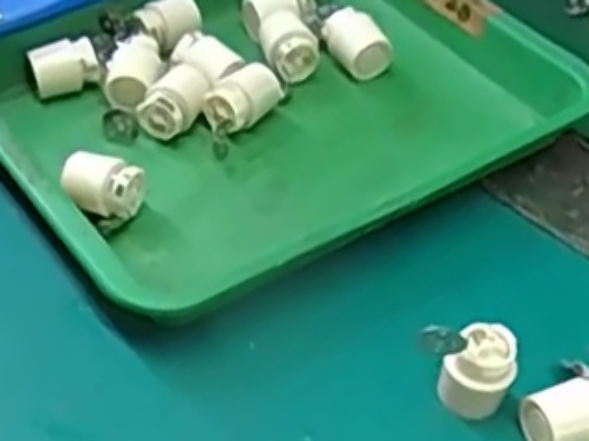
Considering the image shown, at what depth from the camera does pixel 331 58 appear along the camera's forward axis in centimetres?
45.7

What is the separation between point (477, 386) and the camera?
0.333 meters

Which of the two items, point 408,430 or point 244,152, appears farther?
point 244,152

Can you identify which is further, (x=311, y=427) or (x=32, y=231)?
(x=32, y=231)

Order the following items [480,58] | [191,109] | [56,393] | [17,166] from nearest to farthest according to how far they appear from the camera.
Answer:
[56,393], [17,166], [191,109], [480,58]

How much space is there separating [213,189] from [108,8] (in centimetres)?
10.3

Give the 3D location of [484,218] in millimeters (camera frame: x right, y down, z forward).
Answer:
(70, 0, 413)

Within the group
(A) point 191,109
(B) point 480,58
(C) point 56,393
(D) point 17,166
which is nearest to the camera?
(C) point 56,393

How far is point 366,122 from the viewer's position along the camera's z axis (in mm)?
442

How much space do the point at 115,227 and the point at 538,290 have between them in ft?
0.496

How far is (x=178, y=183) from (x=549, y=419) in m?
0.159

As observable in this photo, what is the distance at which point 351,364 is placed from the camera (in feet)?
1.172

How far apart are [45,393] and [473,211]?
0.178 m

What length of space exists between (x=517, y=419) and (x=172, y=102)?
0.562ft

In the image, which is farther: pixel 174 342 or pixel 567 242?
pixel 567 242

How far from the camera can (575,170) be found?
43.3 cm

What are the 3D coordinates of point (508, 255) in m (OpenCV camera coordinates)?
(0.077, 0.013, 0.400)

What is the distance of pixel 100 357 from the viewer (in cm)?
34.9

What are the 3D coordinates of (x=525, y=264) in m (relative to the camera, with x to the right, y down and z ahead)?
(0.082, 0.016, 0.397)

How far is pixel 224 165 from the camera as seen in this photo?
0.411 meters

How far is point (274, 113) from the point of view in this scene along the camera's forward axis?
43.3 centimetres

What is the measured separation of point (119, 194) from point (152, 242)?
0.073ft

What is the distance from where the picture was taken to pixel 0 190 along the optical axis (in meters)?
0.395
